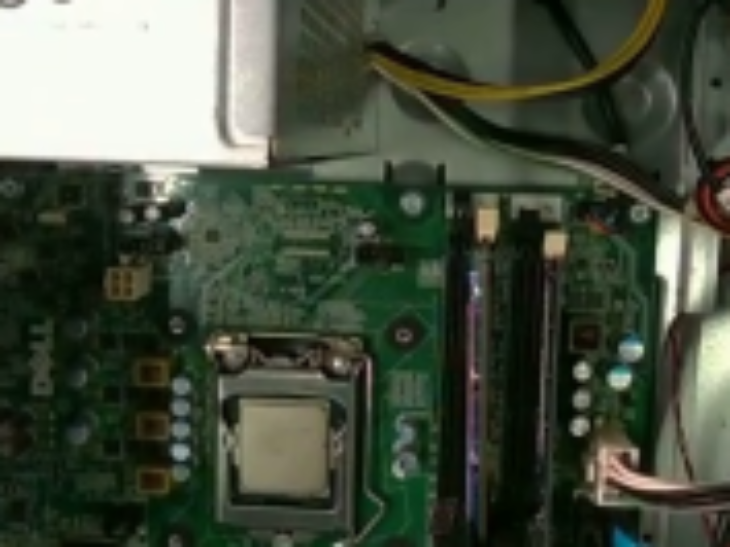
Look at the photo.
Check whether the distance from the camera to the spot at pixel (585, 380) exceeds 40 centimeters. No
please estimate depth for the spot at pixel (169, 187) 27.4 centimeters
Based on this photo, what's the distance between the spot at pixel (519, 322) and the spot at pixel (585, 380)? 2.8 centimeters
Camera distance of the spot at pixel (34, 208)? 28.0 centimeters
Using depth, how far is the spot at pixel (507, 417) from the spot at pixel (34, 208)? 17.0 centimeters
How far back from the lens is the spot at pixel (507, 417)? 26.2 centimeters
